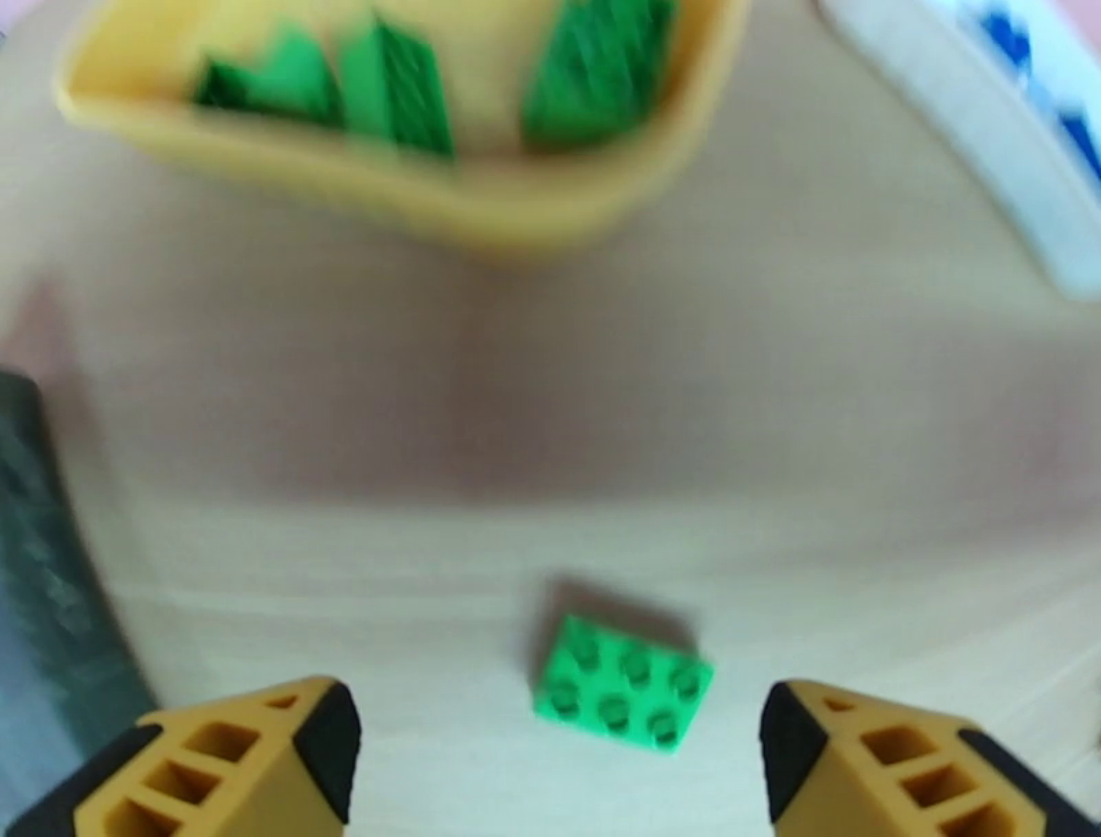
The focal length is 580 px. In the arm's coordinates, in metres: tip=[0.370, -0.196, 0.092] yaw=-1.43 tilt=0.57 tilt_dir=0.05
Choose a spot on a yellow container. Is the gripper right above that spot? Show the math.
Yellow container: pixel (503, 198)
Where the gripper would land: (543, 610)
Offset right in the picture ≈ -0.012 m
Offset up in the picture ≈ 0.099 m
Picture right, in the arm's axes = (cos(yaw), sin(yaw)) = (cos(-1.43), sin(-1.43)) = (0.140, -0.990)
Picture up, in the arm's axes = (-sin(yaw), cos(yaw)) = (0.990, 0.140)
Move = offset right · picture right + offset up · picture up = -0.012 · (0.140, -0.990) + 0.099 · (0.990, 0.140) = (0.096, 0.026) m
New position = tip + move = (0.370, -0.196) + (0.096, 0.026) = (0.466, -0.170) m
Length of the move = √(0.096² + 0.026²) = 0.099 m
Lined up (within 0.02 m)? 0.099 ≥ 0.02, so no
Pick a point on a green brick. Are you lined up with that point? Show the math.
Green brick: pixel (610, 684)
Where the gripper would land: (543, 610)
Offset right in the picture ≈ 0.018 m
Offset up in the picture ≈ -0.020 m
Picture right, in the arm's axes = (cos(yaw), sin(yaw)) = (cos(-1.43), sin(-1.43)) = (0.140, -0.990)
Picture up, in the arm's axes = (-sin(yaw), cos(yaw)) = (0.990, 0.140)
Move = offset right · picture right + offset up · picture up = 0.018 · (0.140, -0.990) + (-0.020) · (0.990, 0.140) = (-0.017, -0.021) m
New position = tip + move = (0.370, -0.196) + (-0.017, -0.021) = (0.353, -0.217) m
Length of the move = √((-0.017)² + (-0.021)²) = 0.027 m
Lined up (within 0.02 m)? 0.027 ≥ 0.02, so no
